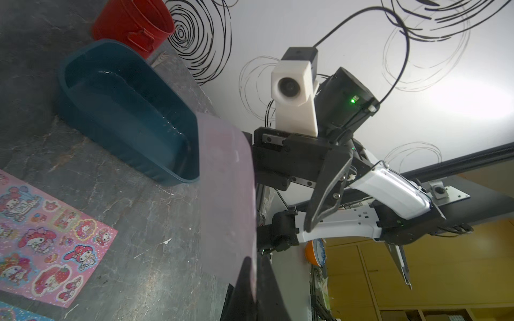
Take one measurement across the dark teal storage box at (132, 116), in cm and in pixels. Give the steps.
Physical span ≈ 16.5 cm
Opposite edges: (109, 151), (159, 76)
Span in the image = √((159 - 109)² + (151 - 76)²) = 90 px
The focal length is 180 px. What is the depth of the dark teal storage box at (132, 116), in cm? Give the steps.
Distance = focal length · physical span / span in the image = 180 · 16.5 / 90 = 33.0 cm
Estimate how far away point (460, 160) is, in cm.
61.9
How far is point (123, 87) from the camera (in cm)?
34.5
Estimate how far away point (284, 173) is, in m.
0.229
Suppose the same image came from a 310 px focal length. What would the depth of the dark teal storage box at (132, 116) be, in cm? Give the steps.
Distance = focal length · physical span / span in the image = 310 · 16.5 / 90 = 56.8 cm
